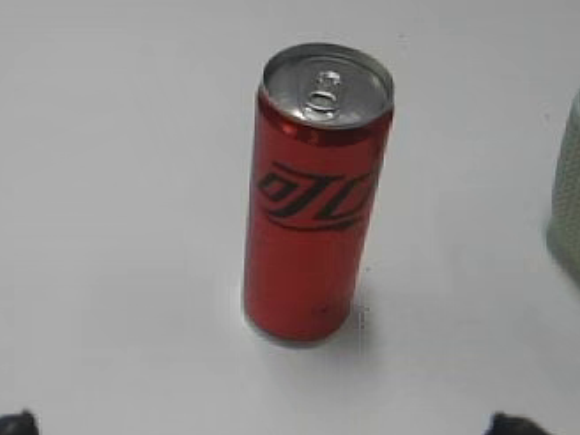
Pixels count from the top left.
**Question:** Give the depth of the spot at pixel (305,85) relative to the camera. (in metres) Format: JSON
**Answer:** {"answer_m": 0.350}

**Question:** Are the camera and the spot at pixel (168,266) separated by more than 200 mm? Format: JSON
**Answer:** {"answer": true}

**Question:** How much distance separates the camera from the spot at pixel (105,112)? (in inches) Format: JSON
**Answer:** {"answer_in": 22.1}

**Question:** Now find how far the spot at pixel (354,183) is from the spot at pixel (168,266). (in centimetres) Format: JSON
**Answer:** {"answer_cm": 15.4}

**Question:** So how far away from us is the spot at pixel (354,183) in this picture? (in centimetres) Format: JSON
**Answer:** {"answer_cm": 35.6}

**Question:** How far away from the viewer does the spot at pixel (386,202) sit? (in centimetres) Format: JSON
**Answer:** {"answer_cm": 51.8}

